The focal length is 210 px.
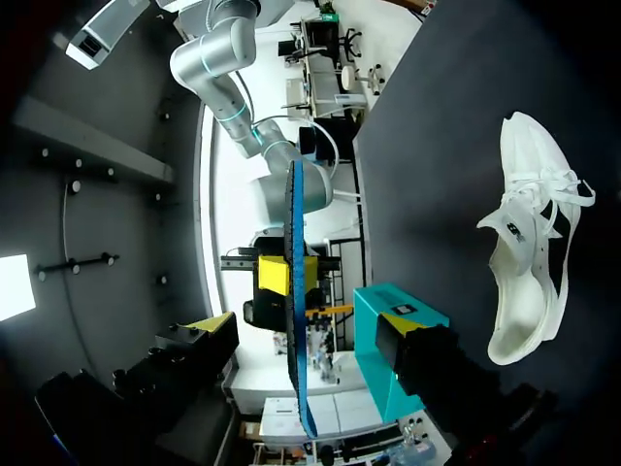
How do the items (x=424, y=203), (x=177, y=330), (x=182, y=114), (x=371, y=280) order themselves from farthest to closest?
(x=182, y=114), (x=371, y=280), (x=424, y=203), (x=177, y=330)

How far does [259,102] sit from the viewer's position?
9.958ft

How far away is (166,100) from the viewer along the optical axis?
2.368 metres

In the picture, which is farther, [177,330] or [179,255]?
[179,255]

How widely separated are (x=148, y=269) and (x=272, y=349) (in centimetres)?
244.8

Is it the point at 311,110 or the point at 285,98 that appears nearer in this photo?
the point at 311,110

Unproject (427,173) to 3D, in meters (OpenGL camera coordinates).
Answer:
(0.279, 0.153, -0.408)

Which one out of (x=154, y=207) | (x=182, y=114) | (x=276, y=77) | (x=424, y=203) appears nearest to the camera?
(x=424, y=203)

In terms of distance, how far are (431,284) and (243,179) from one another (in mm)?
3188

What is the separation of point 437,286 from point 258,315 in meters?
0.403

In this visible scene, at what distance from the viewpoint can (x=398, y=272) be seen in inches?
24.54

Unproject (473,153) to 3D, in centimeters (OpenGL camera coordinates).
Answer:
(28.4, 14.5, -24.5)

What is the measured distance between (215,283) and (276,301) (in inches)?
120.85

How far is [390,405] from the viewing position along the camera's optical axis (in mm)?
341

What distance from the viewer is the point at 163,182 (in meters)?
2.431

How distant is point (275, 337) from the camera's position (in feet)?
10.528

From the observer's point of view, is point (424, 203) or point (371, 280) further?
point (371, 280)

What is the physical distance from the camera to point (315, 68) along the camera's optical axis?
2.904 meters

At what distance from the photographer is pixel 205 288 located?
2790mm

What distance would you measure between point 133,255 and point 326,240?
8.976 ft

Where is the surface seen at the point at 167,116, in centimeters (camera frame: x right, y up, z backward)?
(-246.4, 213.0, -246.2)

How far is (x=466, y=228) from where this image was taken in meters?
0.300

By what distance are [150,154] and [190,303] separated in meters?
2.481
